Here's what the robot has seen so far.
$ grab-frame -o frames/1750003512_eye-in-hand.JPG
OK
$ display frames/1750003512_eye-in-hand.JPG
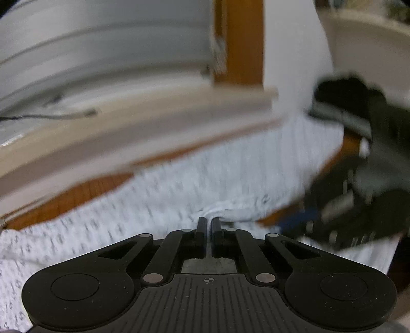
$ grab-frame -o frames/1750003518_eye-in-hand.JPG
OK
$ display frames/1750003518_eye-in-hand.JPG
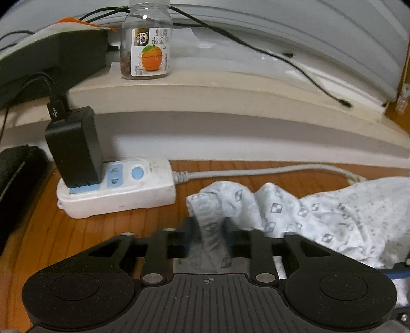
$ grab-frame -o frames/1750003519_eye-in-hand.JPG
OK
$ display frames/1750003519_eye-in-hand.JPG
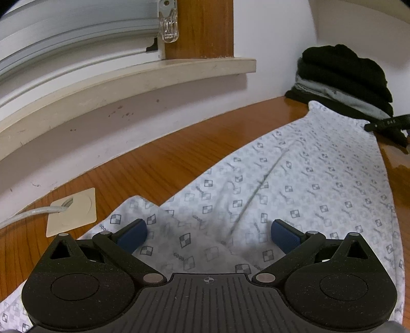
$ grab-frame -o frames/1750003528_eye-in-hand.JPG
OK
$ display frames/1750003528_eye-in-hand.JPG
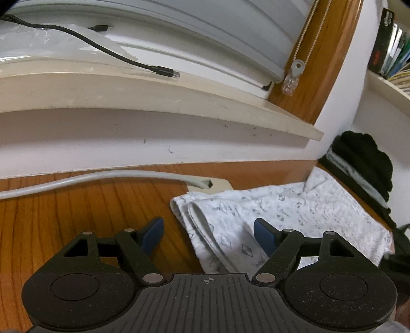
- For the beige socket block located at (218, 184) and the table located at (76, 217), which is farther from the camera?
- the beige socket block
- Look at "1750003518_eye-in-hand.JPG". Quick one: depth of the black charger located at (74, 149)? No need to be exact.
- around 0.13 meters
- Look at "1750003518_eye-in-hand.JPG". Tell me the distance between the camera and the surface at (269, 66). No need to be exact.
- around 0.22 meters
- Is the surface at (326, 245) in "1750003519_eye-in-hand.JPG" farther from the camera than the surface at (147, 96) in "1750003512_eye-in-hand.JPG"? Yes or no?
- no
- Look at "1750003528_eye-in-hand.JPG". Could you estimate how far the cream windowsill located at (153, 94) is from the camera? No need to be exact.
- around 0.16 meters
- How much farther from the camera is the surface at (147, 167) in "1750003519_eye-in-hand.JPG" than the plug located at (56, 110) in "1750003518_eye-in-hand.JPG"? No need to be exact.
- 0.12 meters
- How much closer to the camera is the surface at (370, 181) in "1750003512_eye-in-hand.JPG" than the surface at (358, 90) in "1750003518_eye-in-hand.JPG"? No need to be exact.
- 0.17 meters
